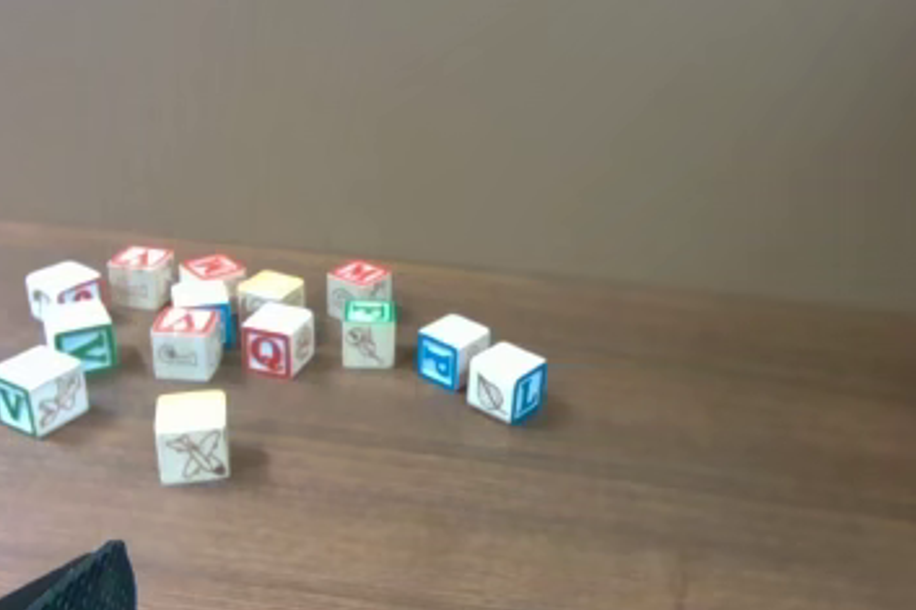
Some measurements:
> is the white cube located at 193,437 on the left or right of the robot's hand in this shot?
left
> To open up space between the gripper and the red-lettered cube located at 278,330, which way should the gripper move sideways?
right
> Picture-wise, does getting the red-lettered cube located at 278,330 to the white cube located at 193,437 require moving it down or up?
down
